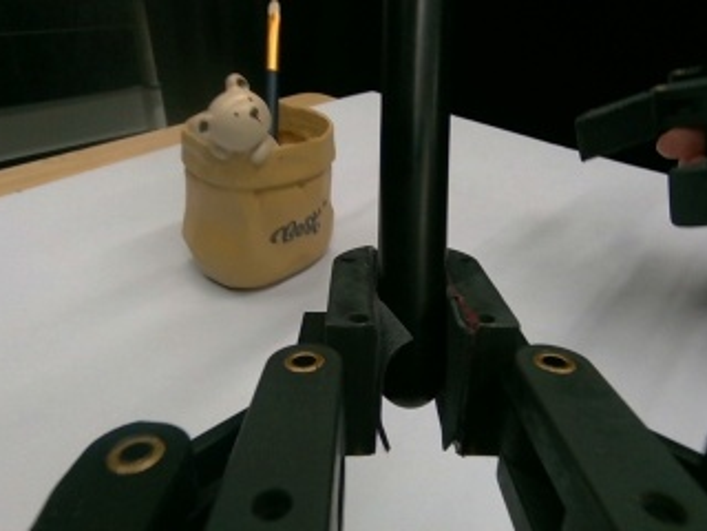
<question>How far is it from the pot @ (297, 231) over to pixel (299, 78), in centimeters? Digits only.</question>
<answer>132.4</answer>
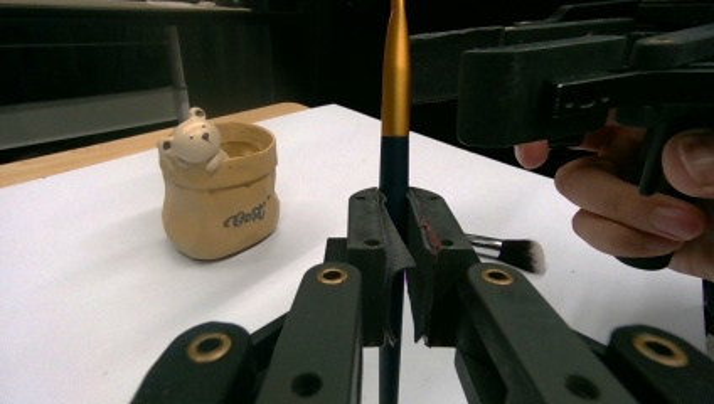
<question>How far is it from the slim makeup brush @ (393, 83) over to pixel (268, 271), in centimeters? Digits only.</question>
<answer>20.1</answer>
